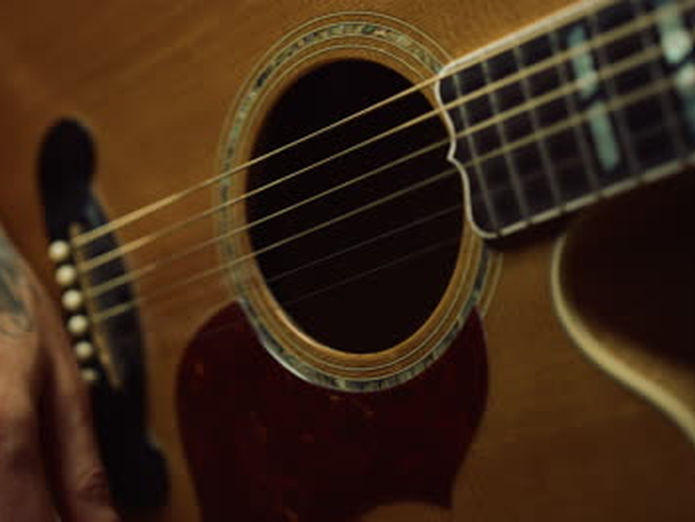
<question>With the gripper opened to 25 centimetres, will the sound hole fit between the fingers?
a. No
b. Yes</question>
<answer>b</answer>
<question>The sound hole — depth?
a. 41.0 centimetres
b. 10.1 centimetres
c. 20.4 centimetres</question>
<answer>a</answer>
